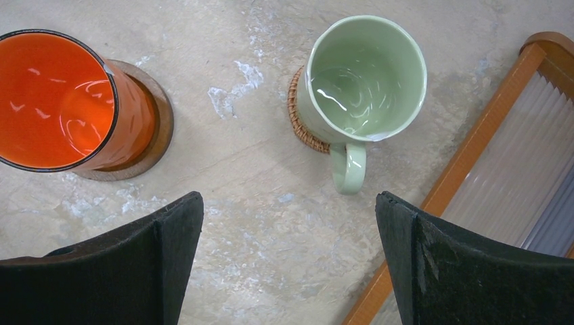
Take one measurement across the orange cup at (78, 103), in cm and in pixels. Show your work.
Physical size ~ 8.1 cm
Edge pixels: (78, 40), (78, 170)
Size in pixels = 170 - 40 = 130 px
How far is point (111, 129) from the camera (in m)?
0.184
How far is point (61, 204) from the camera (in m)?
0.266
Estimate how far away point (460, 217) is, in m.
0.315
